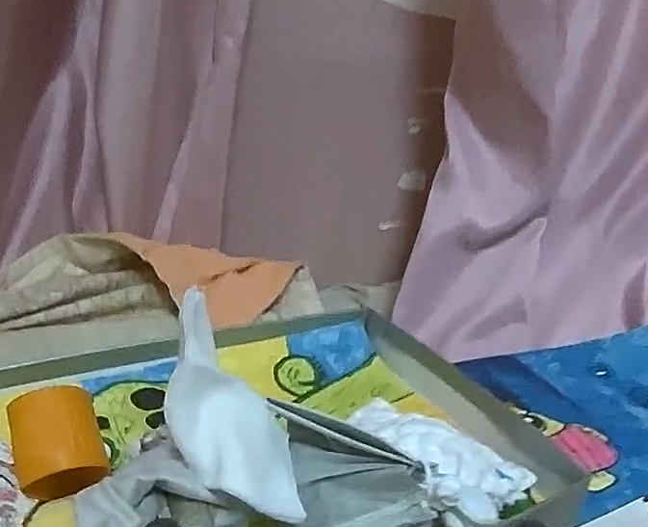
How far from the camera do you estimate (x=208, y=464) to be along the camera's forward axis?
0.317 m

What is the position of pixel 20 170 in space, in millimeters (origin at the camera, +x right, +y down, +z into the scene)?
(-260, -86, 580)

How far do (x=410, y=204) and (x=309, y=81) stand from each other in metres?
0.167

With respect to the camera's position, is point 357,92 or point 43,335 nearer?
point 43,335

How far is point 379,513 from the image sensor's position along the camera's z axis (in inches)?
12.96

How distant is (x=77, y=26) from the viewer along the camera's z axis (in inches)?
22.81

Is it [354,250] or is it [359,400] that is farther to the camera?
[354,250]

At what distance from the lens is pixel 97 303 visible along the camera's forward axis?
0.556 metres

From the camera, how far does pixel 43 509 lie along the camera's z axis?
305mm

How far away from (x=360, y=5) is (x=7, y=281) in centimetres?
40.4

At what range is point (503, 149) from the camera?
22.81 inches

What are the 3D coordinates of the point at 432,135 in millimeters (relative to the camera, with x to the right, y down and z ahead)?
(108, -130, 715)

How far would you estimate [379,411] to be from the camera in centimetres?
44.1

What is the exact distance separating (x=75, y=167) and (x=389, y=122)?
301 millimetres

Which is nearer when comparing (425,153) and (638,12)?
(638,12)

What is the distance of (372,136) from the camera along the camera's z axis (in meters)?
0.703

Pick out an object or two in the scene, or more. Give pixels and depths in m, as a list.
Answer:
- white cloth (234, 439): 0.325 m

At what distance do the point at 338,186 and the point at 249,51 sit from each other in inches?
6.32
